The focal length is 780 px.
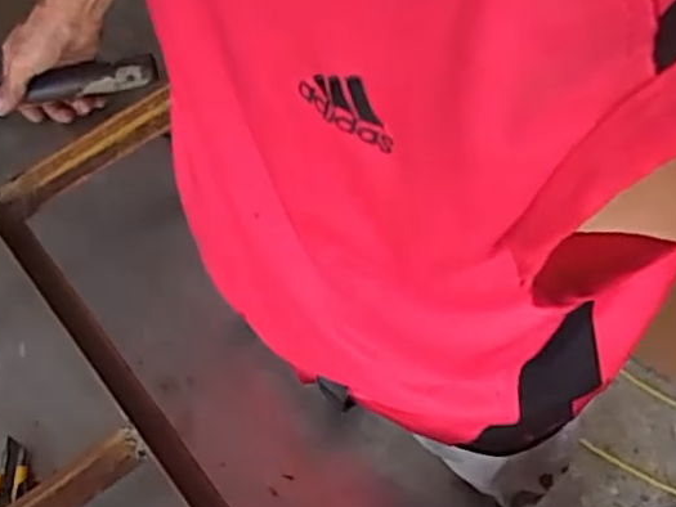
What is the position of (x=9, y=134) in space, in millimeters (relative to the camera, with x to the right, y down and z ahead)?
(-342, -126, 788)

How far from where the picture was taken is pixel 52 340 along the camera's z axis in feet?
2.187

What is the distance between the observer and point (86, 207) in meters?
0.726

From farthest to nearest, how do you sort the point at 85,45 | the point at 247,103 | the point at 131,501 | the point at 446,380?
the point at 85,45, the point at 131,501, the point at 446,380, the point at 247,103

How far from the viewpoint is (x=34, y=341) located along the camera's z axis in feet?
2.153

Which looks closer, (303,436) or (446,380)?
(446,380)

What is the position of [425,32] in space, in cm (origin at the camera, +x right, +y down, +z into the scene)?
(2.0, -5.3, 20.1)

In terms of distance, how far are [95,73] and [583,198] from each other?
620mm

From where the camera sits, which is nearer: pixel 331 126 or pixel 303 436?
pixel 331 126

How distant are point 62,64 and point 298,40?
546mm

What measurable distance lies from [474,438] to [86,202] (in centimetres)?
42.4

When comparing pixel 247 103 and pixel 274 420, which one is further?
pixel 274 420

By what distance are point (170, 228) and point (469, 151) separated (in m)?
0.591

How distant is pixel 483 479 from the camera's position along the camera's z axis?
58.6 cm

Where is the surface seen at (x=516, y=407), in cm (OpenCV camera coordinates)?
(10.2, 8.9, 46.3)

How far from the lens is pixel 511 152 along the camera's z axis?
0.200 m

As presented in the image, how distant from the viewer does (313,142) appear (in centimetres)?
27.5

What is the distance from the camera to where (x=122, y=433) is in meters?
0.535

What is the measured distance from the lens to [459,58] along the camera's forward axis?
0.197m

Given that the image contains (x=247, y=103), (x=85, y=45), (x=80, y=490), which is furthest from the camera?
(x=85, y=45)

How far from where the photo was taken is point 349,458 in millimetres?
651

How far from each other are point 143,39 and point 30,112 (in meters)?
0.484

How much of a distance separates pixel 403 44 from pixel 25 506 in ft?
1.479
